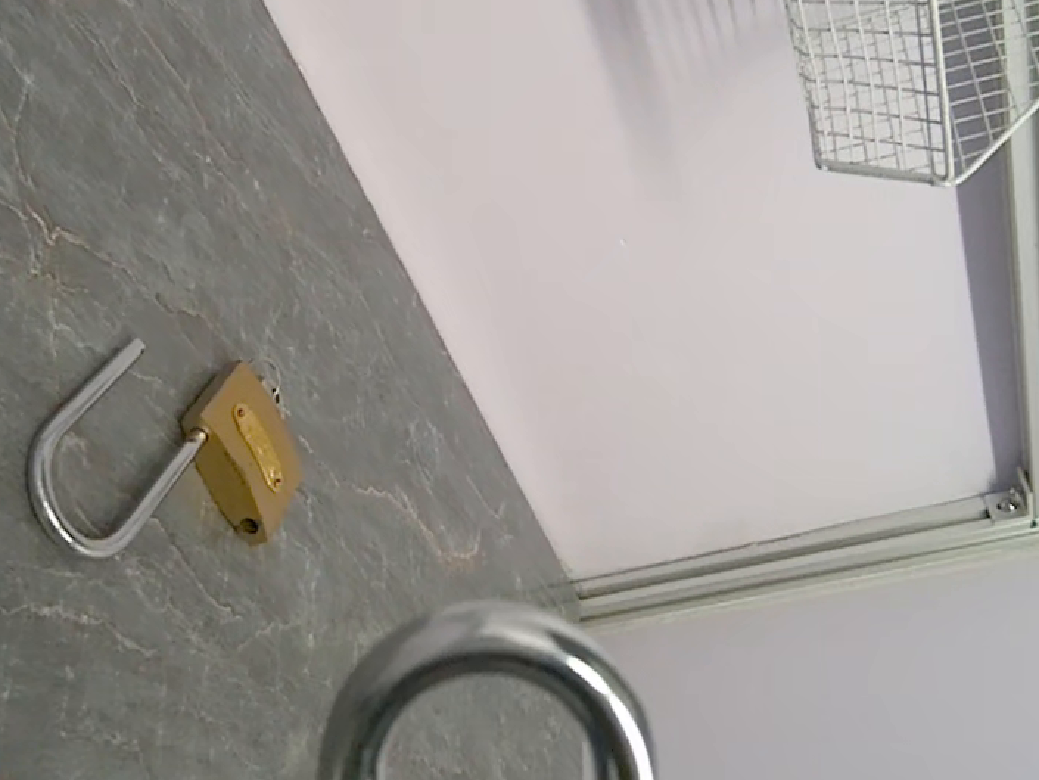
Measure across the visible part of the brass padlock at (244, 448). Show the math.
Physical size ≈ 5.8 cm
Opposite edges: (212, 383), (280, 519)
Apparent size = sqrt((280 - 212)^2 + (519 - 383)^2) = 152 px
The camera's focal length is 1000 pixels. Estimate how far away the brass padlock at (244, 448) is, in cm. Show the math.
Depth = focal length * physical size / apparent size = 1000 * 5.8 / 152 = 38.2 cm
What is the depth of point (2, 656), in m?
0.278
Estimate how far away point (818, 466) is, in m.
0.814
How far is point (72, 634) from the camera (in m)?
0.305
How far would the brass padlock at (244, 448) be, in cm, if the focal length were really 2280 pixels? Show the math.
Depth = focal length * physical size / apparent size = 2280 * 5.8 / 152 = 87.0 cm
